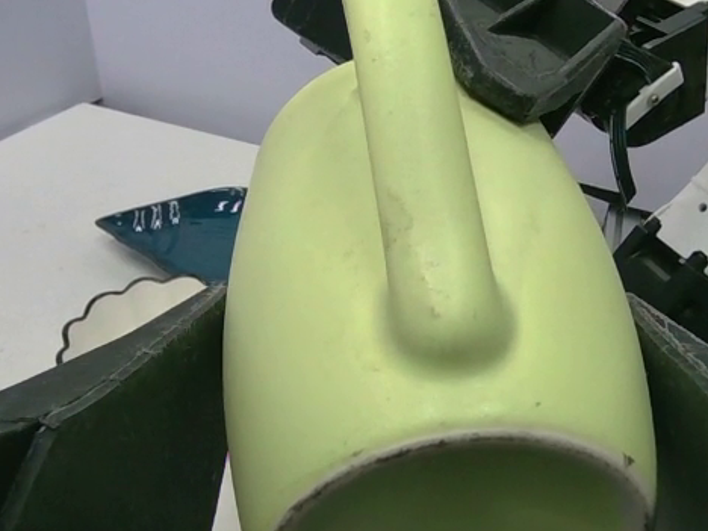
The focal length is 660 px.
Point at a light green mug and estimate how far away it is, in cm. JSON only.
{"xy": [440, 419], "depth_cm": 7.7}
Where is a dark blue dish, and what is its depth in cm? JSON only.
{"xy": [177, 230], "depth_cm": 64.8}
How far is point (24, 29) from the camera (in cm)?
78.9
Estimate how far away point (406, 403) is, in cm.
7.9
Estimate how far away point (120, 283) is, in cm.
60.2
